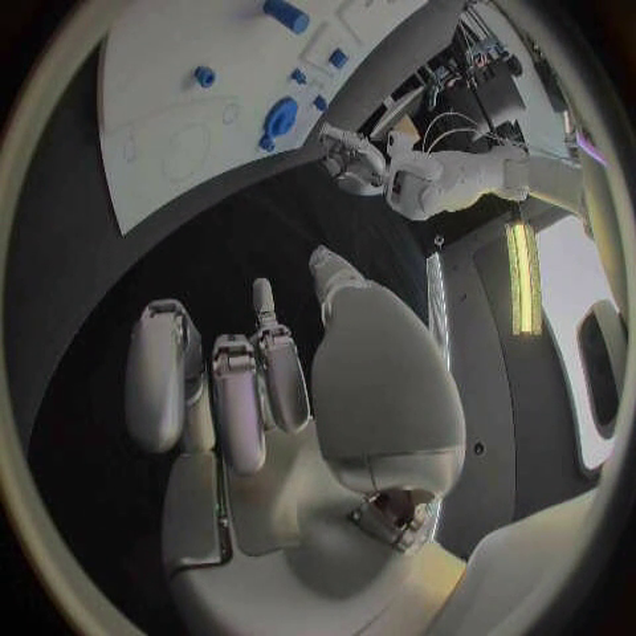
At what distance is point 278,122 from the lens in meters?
0.206
